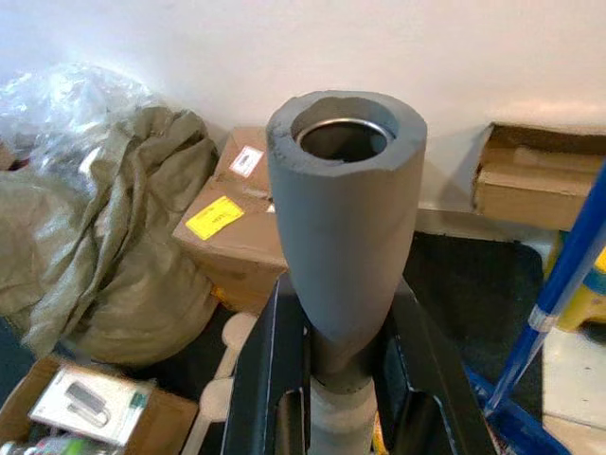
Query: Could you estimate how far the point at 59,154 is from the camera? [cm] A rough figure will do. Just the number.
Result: 81
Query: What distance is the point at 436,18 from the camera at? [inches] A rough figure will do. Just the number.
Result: 22
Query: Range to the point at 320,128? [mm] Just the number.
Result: 69
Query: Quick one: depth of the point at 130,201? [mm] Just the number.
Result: 704
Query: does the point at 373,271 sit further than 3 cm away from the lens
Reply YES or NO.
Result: YES.
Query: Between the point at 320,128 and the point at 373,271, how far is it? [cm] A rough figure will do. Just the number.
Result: 3
